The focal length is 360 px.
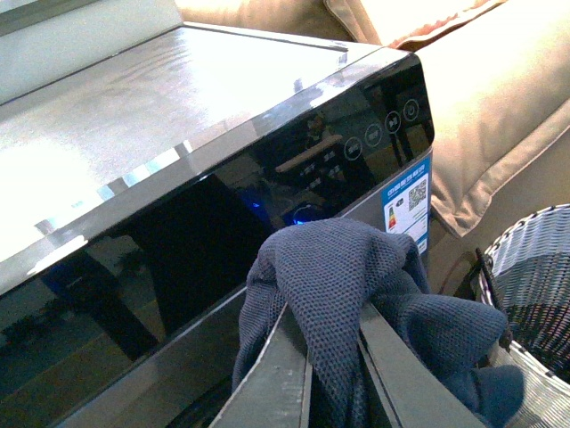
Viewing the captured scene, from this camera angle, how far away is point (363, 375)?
69mm

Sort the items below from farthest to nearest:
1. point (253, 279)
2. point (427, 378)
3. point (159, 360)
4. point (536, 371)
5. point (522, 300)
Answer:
point (522, 300) → point (536, 371) → point (159, 360) → point (253, 279) → point (427, 378)

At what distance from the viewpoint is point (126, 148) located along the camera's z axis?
0.937 ft

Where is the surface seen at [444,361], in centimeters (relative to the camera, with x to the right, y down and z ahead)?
(4.2, 3.7, 9.2)

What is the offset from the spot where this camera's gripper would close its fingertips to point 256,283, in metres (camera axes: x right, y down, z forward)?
(-0.019, 0.002, 0.010)

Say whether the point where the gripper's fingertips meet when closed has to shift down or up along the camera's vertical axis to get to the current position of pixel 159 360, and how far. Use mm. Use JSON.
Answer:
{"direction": "down", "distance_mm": 81}

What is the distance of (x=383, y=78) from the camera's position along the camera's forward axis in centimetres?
27.3

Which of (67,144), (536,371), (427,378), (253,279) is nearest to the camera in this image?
(427,378)

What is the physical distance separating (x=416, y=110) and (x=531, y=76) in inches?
12.19

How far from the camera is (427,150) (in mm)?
320

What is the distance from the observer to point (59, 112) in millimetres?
433

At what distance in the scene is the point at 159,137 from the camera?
0.926 feet

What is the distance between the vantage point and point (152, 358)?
24.3 cm

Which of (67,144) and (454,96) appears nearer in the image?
(67,144)

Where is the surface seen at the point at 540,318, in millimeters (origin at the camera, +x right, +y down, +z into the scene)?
(588, 229, 811)

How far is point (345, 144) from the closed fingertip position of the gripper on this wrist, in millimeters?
189

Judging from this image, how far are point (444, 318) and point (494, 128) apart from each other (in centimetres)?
44.2

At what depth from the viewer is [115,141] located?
307 millimetres

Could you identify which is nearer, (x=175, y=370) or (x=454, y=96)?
(x=175, y=370)

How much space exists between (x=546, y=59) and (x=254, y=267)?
592 mm

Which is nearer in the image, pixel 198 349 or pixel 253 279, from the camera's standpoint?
pixel 253 279

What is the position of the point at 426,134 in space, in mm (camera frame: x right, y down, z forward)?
(125, -75, 312)

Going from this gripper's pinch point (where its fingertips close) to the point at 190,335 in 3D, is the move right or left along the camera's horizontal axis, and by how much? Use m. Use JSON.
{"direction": "left", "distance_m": 0.078}

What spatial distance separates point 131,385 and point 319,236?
0.736 feet

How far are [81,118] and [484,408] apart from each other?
0.434m

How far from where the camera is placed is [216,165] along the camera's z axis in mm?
222

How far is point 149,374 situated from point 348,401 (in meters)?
0.226
